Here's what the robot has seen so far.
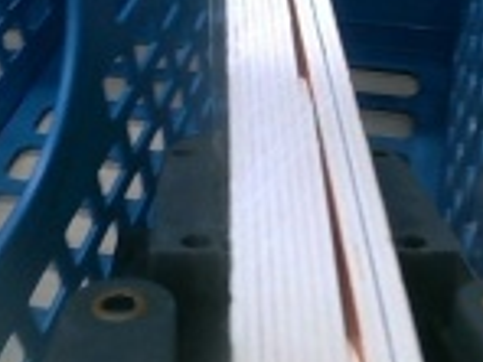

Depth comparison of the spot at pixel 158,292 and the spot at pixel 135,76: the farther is the spot at pixel 135,76.
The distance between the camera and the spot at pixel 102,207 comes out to 167 mm.
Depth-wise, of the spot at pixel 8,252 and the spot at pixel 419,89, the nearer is the spot at pixel 8,252.
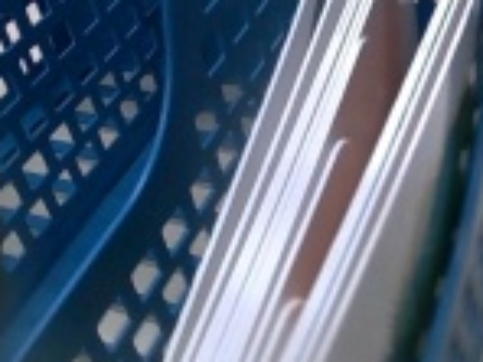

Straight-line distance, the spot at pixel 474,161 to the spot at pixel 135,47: 198 mm.
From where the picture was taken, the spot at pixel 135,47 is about 322 mm away.
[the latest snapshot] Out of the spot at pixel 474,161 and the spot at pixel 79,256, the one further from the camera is the spot at pixel 79,256.
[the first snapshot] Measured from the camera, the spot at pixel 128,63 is 169 mm away.
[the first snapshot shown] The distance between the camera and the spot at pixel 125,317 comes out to 69 mm.
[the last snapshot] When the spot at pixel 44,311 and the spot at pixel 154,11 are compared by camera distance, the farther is the spot at pixel 154,11.
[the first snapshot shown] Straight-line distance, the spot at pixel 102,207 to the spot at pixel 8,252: 43 mm.
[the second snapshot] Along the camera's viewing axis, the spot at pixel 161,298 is 216 mm out.
